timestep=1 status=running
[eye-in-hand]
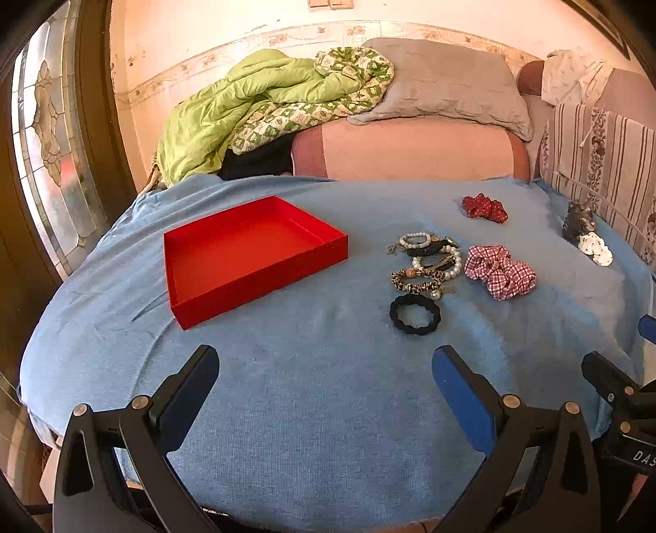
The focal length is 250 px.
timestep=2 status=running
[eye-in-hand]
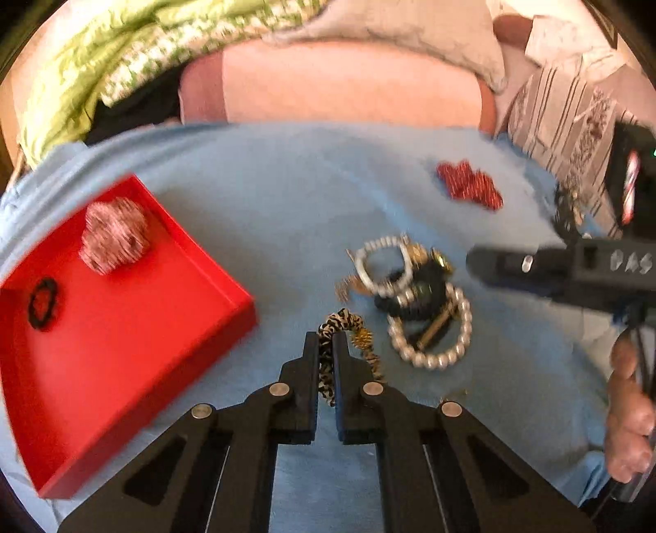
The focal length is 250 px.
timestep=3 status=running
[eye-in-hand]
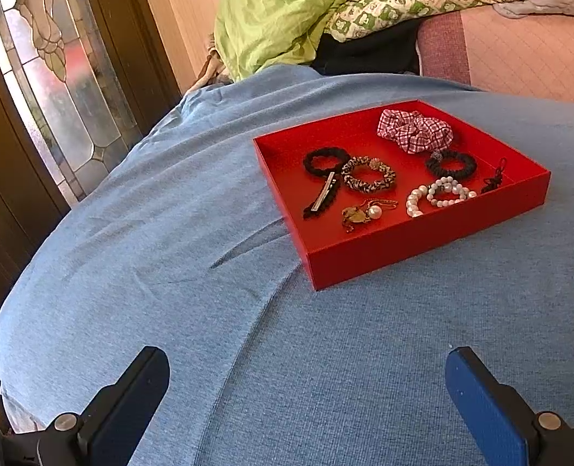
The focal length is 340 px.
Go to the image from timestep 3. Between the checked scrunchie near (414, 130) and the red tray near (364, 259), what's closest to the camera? red tray
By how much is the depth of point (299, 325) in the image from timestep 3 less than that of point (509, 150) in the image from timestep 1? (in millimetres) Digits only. 381
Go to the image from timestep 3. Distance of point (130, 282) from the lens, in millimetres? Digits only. 291
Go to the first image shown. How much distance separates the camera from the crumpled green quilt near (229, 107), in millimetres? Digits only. 621
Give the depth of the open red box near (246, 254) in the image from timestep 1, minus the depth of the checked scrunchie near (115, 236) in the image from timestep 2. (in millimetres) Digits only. 210
